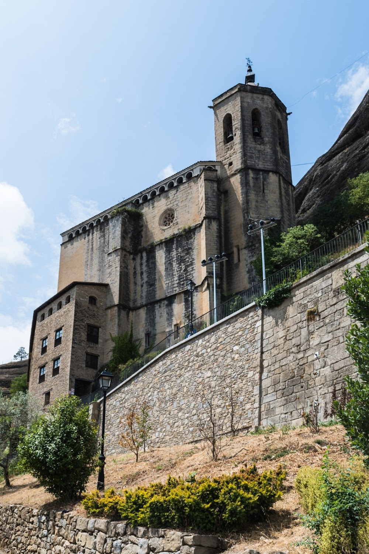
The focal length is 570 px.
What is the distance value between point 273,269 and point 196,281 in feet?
19.9

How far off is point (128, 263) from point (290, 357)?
25.4m

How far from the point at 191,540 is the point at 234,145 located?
3330cm

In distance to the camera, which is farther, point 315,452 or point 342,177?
point 342,177

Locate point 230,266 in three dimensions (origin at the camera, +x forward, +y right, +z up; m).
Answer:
(35.38, 2.83, 0.63)

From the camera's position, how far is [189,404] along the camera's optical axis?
69.7ft

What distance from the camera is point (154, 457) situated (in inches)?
732

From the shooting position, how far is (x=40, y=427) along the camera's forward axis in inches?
626

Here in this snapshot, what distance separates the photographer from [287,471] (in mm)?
11328

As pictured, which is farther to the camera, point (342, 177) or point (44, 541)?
point (342, 177)

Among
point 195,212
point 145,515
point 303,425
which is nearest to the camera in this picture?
point 145,515

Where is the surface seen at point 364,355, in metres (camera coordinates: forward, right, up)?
(9.41, 2.97, -1.30)

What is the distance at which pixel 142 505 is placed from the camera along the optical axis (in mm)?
10039

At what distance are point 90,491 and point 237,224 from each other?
24.4 meters

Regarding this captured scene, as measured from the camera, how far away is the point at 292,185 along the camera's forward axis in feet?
129

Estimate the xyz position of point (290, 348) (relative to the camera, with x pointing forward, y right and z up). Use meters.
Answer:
(17.83, 3.32, -2.25)

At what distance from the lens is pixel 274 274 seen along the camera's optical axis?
834 inches

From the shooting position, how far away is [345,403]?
1448cm

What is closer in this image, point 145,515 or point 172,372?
point 145,515

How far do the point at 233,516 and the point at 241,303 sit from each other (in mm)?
14905

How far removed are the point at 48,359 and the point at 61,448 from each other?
2428cm

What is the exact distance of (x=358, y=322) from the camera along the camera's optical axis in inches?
610

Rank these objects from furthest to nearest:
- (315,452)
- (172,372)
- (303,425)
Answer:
(172,372) → (303,425) → (315,452)
